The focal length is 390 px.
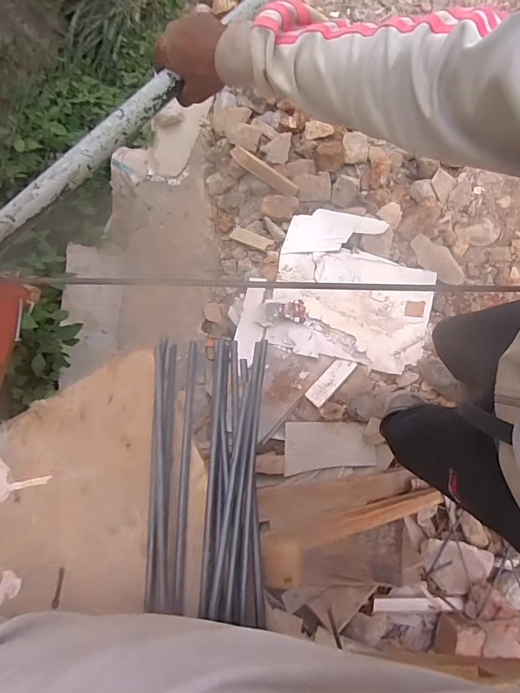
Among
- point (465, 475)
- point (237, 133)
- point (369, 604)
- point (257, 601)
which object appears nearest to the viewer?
point (257, 601)

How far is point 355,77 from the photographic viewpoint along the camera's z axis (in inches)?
12.14

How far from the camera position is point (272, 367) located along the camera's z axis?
1373 millimetres

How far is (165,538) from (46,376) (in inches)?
68.03

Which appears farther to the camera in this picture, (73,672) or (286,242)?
(286,242)

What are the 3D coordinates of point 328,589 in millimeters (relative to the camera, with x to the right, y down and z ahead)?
(185, 595, 1077)

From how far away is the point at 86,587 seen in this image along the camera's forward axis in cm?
36.8

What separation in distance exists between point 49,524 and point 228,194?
1.446 meters

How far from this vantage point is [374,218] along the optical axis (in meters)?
1.428

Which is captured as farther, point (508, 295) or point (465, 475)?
point (508, 295)

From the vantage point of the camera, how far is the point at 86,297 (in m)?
1.931

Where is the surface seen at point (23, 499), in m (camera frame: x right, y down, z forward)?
(-0.200, 0.125, 0.397)

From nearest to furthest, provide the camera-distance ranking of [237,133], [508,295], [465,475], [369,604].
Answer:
[465,475] → [369,604] → [508,295] → [237,133]

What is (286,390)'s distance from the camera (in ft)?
4.422

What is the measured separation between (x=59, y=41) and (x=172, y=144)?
1.204 m

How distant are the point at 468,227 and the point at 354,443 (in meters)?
0.927

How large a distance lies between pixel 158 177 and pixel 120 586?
162.3 centimetres

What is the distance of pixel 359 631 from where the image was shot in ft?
3.282

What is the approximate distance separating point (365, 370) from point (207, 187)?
0.996 m

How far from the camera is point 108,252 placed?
2.049m

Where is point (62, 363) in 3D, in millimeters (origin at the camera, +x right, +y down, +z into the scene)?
(-849, 45, 1890)

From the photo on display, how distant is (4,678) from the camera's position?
0.285 meters

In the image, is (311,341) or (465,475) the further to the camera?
(311,341)
